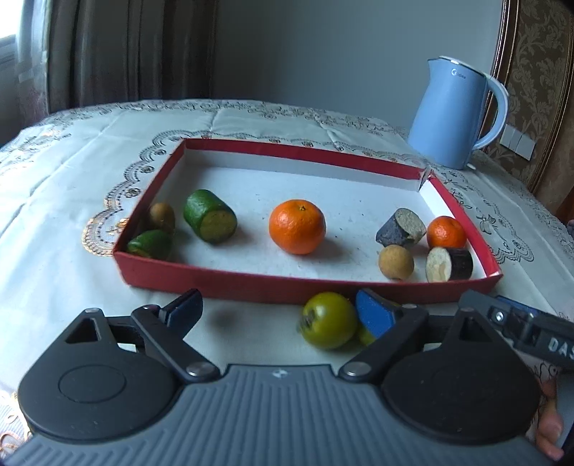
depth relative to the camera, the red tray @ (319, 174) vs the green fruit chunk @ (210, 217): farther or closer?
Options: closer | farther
farther
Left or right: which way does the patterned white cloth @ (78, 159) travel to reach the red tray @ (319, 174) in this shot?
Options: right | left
right
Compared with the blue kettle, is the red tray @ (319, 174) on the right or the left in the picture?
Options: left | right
left
